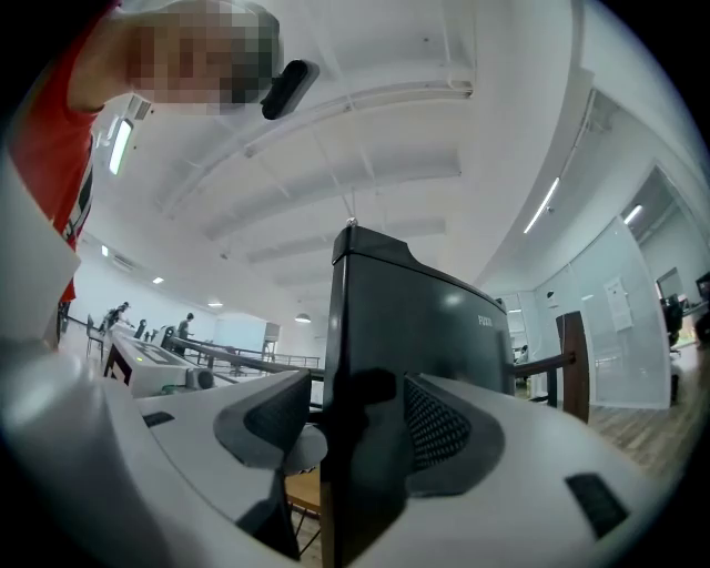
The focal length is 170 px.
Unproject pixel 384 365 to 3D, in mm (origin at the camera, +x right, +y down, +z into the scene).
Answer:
(21, 57, 112)

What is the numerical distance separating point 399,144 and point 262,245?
12.683ft

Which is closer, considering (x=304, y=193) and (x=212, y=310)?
(x=304, y=193)

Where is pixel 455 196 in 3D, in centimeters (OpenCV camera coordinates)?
(189.2, -166.8, 264.0)

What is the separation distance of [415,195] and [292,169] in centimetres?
218.4

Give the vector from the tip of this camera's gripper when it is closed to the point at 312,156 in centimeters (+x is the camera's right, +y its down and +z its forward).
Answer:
(-62.9, -201.1, 202.7)

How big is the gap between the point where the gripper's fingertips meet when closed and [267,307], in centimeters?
596.1

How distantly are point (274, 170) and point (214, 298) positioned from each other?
393.1 centimetres

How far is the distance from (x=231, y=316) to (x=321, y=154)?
5.066 meters

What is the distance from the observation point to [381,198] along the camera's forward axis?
2.849m

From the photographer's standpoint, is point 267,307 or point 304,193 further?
point 267,307

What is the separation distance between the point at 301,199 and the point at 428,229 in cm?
278.2

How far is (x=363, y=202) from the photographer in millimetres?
2970

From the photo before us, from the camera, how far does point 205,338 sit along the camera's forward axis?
388.2 centimetres

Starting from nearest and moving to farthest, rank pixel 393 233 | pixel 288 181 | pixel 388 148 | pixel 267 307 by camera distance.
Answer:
pixel 388 148 → pixel 288 181 → pixel 393 233 → pixel 267 307

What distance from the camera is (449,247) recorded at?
3464 millimetres

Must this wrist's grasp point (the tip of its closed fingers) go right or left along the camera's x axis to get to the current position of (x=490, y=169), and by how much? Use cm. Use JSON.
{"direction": "right", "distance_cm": 152.0}

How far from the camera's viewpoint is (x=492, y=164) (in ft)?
4.149

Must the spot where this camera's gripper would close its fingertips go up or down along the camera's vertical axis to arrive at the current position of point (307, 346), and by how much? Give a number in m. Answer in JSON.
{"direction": "down", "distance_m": 2.038}

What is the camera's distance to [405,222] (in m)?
3.424

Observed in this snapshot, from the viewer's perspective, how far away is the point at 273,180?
7.998ft

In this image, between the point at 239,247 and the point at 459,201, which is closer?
the point at 459,201

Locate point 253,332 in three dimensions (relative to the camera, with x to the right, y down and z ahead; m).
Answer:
(-3.237, 1.492, 4.813)

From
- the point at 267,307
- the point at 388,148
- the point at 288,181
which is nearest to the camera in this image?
the point at 388,148

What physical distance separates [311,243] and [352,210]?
1744 millimetres

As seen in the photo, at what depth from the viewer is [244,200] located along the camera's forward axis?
2744 millimetres

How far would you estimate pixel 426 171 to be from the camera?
89.19 inches
